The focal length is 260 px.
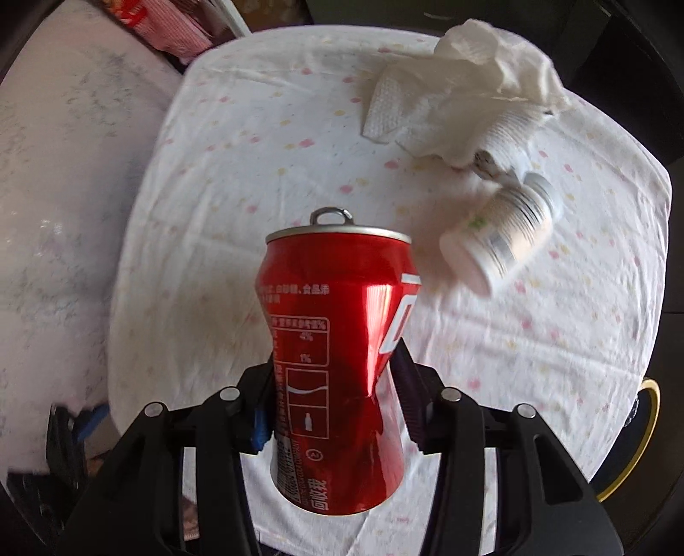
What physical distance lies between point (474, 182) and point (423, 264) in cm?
7.2

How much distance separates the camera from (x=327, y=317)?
0.07m

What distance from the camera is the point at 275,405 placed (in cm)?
8.6

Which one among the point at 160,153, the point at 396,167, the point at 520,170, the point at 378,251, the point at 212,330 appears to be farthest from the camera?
the point at 160,153

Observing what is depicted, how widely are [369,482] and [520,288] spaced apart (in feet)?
0.51

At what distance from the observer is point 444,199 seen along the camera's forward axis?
0.539ft

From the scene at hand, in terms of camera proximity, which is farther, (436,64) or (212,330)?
(212,330)

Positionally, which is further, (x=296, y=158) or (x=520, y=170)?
(x=296, y=158)

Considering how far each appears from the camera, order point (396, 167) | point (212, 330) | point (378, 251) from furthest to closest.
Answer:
point (212, 330) > point (396, 167) > point (378, 251)

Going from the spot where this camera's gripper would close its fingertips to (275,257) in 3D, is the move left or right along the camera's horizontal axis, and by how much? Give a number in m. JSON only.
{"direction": "left", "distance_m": 0.021}

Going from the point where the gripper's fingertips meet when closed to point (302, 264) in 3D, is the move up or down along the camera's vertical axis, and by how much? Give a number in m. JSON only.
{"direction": "up", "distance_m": 0.041}

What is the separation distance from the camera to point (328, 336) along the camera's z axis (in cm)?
7.4

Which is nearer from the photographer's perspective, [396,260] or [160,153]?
[396,260]

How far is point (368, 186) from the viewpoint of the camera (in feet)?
0.57

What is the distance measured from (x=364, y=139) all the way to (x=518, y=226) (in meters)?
0.13

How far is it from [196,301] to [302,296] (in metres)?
0.17

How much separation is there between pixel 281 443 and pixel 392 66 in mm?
248

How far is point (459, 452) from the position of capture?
52mm

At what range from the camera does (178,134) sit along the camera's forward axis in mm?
212

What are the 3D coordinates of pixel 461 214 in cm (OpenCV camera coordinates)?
(8.3, -4.4, 16.2)

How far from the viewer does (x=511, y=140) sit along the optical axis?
0.12 meters

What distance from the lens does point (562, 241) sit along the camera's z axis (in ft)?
0.47

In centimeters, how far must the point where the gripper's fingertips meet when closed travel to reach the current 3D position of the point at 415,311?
6.2

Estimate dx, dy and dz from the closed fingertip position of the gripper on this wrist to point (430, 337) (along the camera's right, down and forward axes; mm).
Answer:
(58, 1, 32)

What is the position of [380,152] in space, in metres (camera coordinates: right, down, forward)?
(0.030, -0.093, 0.175)

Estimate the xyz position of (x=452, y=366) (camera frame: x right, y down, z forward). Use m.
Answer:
(0.075, 0.057, 0.157)

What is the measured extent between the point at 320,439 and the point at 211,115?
283 millimetres
